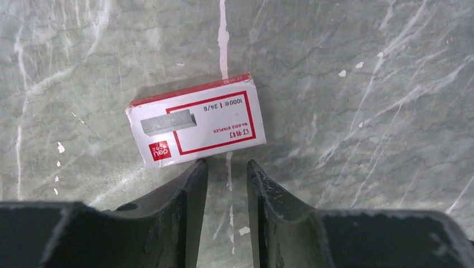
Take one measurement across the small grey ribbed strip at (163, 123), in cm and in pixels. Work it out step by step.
Actual span ≈ 2.8 cm
Edge pixels: (142, 128), (193, 117)
Apparent span = √((193 − 142)² + (128 − 117)²) = 52 px
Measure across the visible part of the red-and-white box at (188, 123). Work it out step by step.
Actual span ≈ 6.8 cm
Edge pixels: (134, 136), (259, 107)
Apparent span = √((259 − 134)² + (136 − 107)²) = 128 px
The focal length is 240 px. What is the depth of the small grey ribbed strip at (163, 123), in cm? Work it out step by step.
Depth = focal length × actual span ÷ apparent span = 240 × 2.8 ÷ 52 = 12.9 cm
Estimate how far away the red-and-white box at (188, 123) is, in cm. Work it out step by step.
Depth = focal length × actual span ÷ apparent span = 240 × 6.8 ÷ 128 = 12.8 cm
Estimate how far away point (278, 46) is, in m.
0.14
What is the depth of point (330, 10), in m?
0.13
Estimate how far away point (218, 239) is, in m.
0.17
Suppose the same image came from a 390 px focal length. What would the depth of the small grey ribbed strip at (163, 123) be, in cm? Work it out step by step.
Depth = focal length × actual span ÷ apparent span = 390 × 2.8 ÷ 52 = 21.0 cm
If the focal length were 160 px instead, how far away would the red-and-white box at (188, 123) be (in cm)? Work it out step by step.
Depth = focal length × actual span ÷ apparent span = 160 × 6.8 ÷ 128 = 8.5 cm
